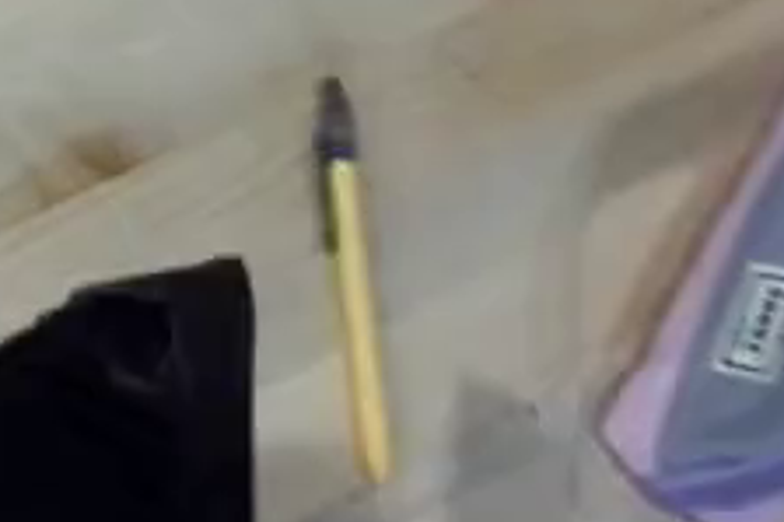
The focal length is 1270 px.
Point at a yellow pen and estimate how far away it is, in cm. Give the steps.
Position in the image: (337, 117)
Edges: (328, 78), (373, 482)
Apparent size = √((373 − 328)² + (482 − 78)²) = 406 px
True size ≈ 14.6 cm
Distance from the camera = focal length × true size ÷ apparent size = 1270 × 14.6 ÷ 406 = 45.7 cm
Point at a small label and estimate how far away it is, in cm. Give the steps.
Position in the image: (771, 292)
Edges: (743, 376), (781, 271)
Apparent size = √((781 − 743)² + (376 − 271)²) = 112 px
True size ≈ 3.8 cm
Distance from the camera = focal length × true size ÷ apparent size = 1270 × 3.8 ÷ 112 = 43.1 cm
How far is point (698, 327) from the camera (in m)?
0.428
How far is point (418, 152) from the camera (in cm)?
47.3
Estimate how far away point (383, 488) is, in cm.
44.0
